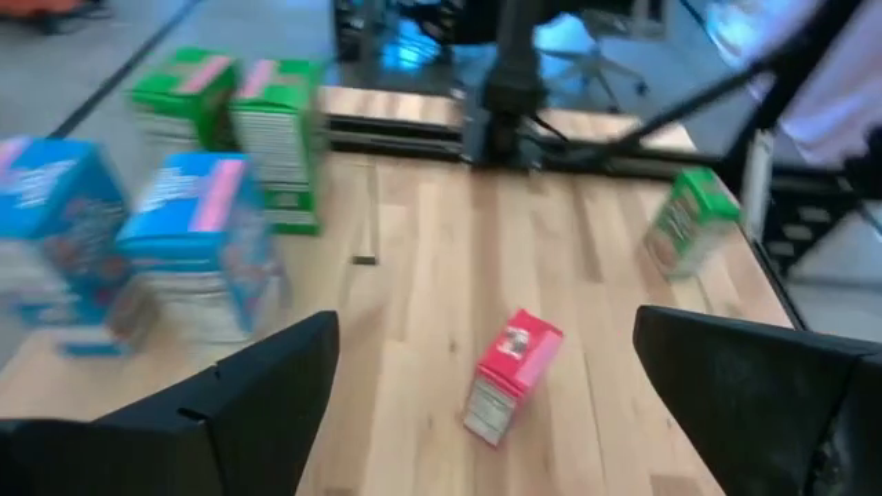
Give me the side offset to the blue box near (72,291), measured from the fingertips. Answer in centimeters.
21.0 centimeters to the left, more or less.

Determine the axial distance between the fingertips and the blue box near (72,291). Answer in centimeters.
I'd say 11.7 centimeters.

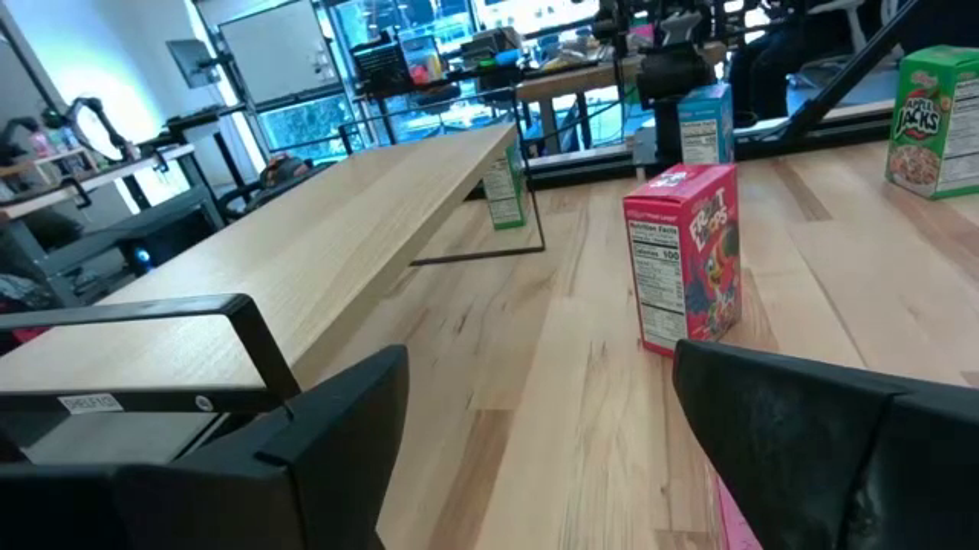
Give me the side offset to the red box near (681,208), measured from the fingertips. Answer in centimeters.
10.0 centimeters to the right, more or less.

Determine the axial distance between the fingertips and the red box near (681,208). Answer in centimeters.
I'd say 19.3 centimeters.

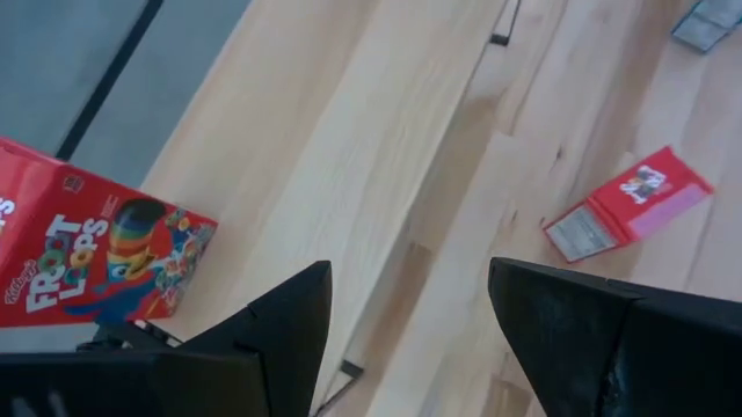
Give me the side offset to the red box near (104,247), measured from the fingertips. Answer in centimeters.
14.5 centimeters to the left, more or less.

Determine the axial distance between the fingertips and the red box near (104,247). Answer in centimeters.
I'd say 7.1 centimeters.

